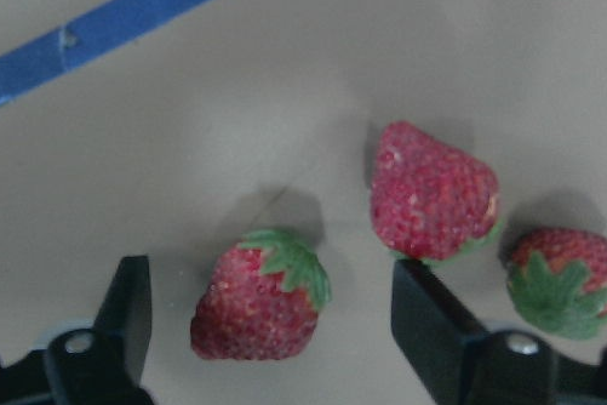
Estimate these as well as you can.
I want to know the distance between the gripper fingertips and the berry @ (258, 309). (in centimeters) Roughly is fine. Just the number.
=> 2
